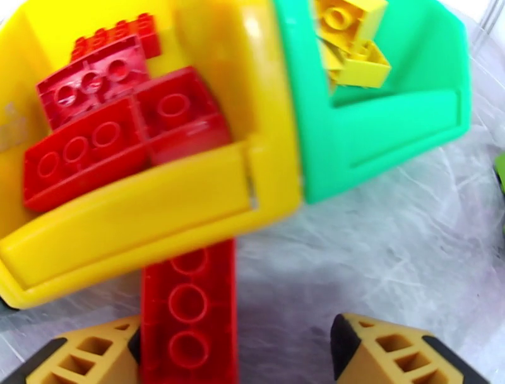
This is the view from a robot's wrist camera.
> Quick one: fingertip distance to the yellow plastic bin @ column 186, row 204?
~5.4 cm
